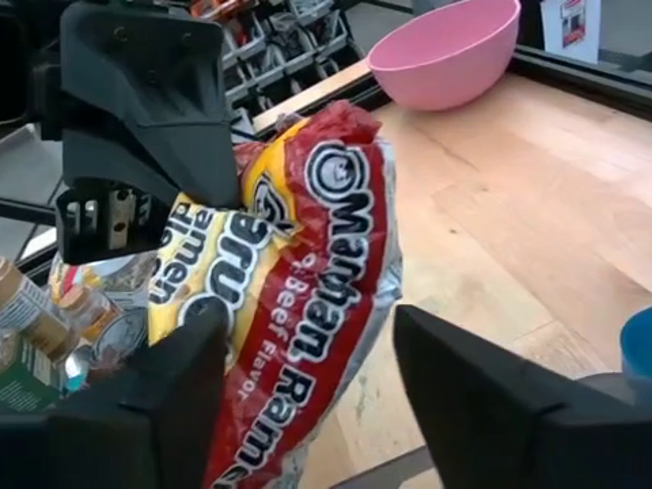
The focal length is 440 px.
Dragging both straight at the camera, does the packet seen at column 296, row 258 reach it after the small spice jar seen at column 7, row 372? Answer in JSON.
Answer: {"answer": "no"}
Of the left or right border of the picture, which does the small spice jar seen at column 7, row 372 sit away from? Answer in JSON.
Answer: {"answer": "right"}
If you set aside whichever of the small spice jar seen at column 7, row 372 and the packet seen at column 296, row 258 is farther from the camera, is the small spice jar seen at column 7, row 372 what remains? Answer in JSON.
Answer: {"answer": "no"}
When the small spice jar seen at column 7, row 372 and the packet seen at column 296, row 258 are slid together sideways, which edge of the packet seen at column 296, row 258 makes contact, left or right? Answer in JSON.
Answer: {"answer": "left"}
